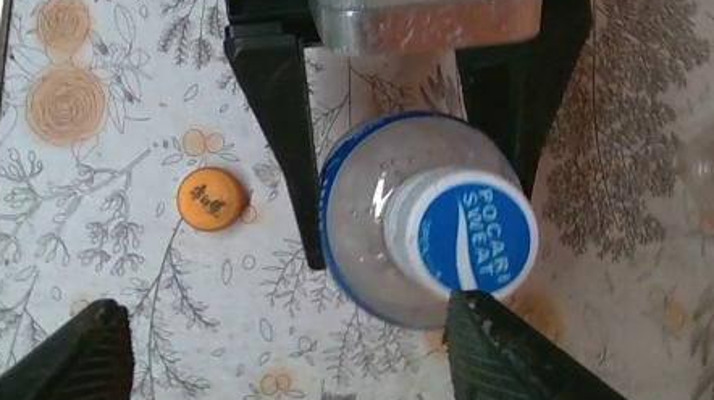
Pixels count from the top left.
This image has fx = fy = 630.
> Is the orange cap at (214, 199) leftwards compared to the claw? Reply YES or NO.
YES
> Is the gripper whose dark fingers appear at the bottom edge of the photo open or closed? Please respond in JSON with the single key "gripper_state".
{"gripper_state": "open"}
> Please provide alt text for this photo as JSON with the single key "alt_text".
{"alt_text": "A view from above of a Pocari Sweat bottle between two black arms, with a small orange cap to its left on a pale surface with a floral pattern."}
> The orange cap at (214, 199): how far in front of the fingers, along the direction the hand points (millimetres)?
166 mm
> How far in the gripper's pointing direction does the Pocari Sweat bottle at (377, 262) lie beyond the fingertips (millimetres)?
58 mm
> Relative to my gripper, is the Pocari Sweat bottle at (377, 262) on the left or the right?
Right
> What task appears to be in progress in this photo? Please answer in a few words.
Grasping or handling a bottle.
